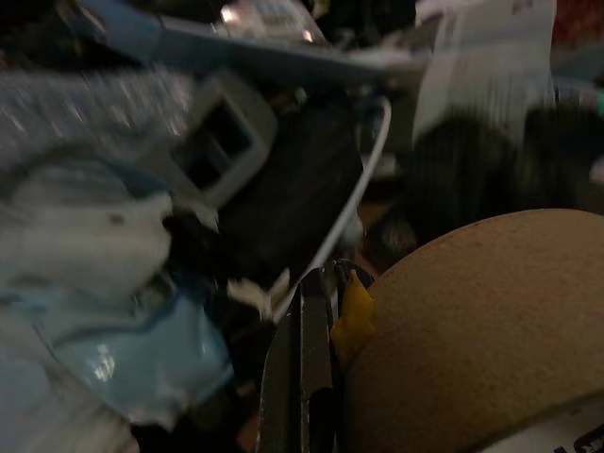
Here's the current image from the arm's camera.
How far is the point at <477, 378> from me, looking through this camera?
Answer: About 5.6 centimetres.
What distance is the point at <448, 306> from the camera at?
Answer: About 6.3 centimetres.
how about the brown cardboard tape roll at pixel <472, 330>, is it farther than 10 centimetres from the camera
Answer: No.
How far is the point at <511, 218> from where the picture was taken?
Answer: About 7.1 centimetres.
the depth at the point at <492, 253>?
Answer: About 6.6 centimetres.
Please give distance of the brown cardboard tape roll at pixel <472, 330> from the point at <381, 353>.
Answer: About 1.6 centimetres.
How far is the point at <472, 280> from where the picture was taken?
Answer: About 6.4 centimetres.
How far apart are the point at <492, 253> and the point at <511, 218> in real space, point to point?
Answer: About 1.0 centimetres.
